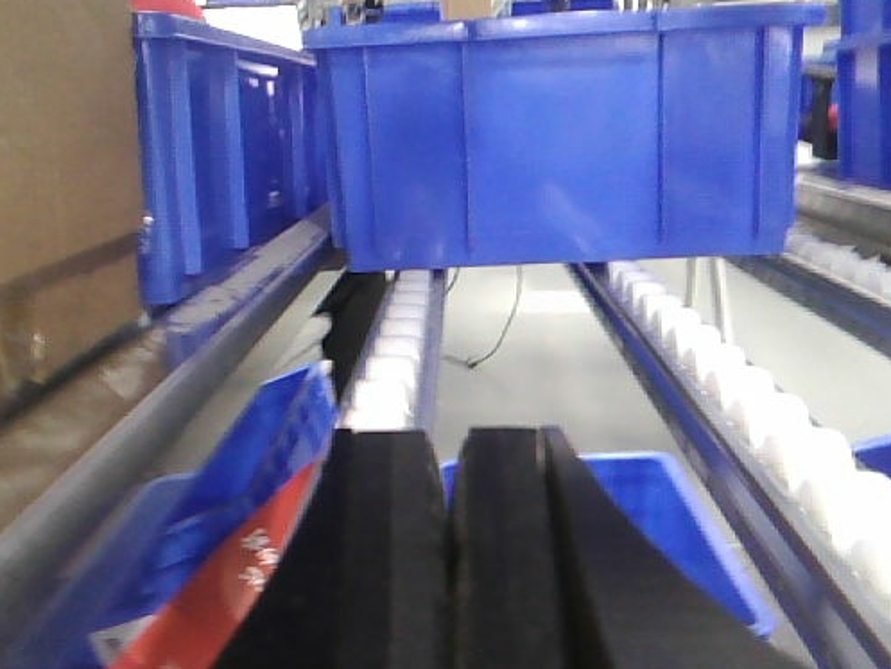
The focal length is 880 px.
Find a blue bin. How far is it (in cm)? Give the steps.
Location: (605, 133)
Edge pixels: (331, 147), (797, 127)
Span in the image = sqrt((797 - 331)**2 + (147 - 127)**2) = 466 px
True span ~ 33.0 cm
Distance from the camera = focal length * true span / span in the image = 880 * 33.0 / 466 = 62.3 cm
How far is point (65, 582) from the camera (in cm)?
25.8
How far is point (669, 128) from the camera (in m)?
0.62
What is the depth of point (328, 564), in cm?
8.7
